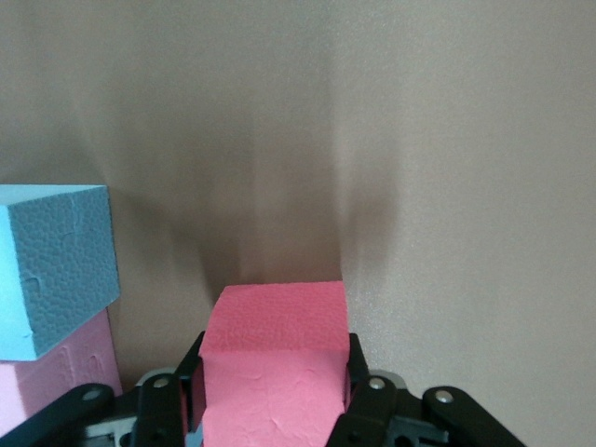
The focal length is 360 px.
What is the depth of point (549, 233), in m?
0.17
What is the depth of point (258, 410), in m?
0.14
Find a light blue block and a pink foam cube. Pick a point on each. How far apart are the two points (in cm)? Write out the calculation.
Light blue block: pixel (59, 272), depth ~ 14.6 cm
Pink foam cube: pixel (276, 346), depth ~ 13.0 cm
Difference across the image ~ 9.3 cm
Depth difference = 14.6 - 13.0 = 1.6 cm
Distance = sqrt(difference across the image**2 + depth difference**2) = sqrt(9.3**2 + 1.6**2) = 9.4 cm
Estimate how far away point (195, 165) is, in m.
0.17
